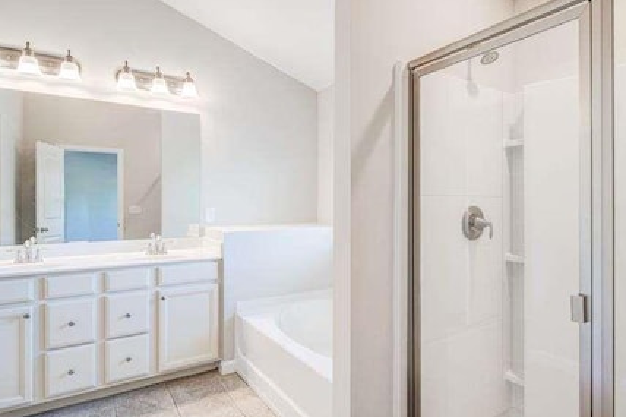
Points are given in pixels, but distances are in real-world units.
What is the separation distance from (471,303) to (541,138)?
0.80 metres

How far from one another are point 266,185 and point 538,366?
97.2 inches

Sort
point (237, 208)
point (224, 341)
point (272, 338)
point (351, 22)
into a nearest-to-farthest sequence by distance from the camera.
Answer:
point (351, 22) → point (272, 338) → point (224, 341) → point (237, 208)

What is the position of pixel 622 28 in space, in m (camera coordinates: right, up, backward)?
(0.90, 0.53, -0.97)

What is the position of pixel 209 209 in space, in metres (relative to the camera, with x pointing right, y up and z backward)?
(-0.82, -0.01, -3.14)

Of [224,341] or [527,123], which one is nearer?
[527,123]

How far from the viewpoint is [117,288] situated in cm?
244

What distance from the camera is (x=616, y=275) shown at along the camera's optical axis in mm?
962

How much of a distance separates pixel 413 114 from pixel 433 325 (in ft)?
2.91

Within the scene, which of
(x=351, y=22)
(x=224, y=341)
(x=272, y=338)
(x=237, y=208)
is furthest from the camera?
(x=237, y=208)

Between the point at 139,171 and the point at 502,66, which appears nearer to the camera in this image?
the point at 502,66

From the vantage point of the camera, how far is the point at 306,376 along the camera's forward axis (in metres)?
1.89

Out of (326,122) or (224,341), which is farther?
(326,122)

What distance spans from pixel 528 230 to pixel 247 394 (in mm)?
1942

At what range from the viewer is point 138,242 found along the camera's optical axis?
115 inches

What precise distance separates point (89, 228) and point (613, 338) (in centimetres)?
304

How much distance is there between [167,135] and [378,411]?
2502mm

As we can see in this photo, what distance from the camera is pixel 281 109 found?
3.41 metres

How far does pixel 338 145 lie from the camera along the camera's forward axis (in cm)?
144

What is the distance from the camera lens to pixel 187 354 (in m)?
2.63

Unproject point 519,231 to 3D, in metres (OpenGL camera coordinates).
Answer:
(0.95, -0.11, -1.58)

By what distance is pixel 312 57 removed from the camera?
10.0ft

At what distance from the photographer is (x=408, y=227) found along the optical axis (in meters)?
1.48
